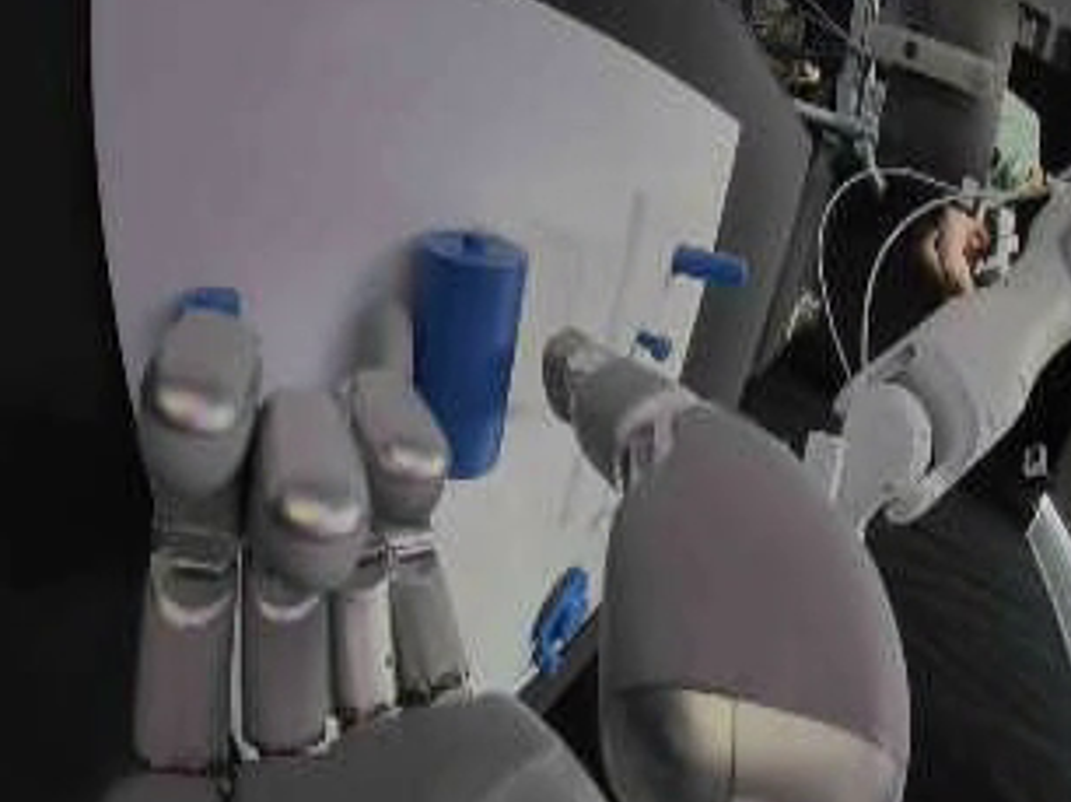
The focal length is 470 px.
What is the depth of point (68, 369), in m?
0.087
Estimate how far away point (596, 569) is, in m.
0.406
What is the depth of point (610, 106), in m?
0.184
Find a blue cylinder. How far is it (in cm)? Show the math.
Location: (467, 337)
Edges: (414, 355), (516, 355)
Apparent size = 516 - 414 = 102 px
Physical size ≈ 3.0 cm
Depth = focal length · physical size / apparent size = 470 · 3.0 / 102 = 13.8 cm
